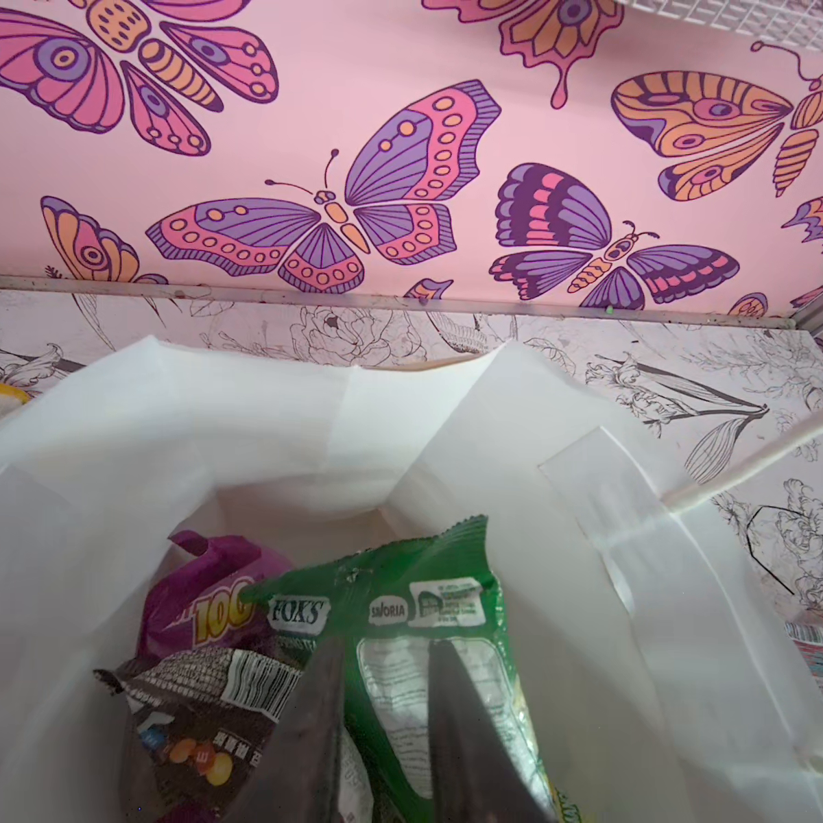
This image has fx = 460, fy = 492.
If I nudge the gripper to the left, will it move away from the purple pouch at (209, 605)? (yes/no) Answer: No
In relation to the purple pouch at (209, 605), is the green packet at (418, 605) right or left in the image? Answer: Right
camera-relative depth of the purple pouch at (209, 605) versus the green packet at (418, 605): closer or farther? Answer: Farther
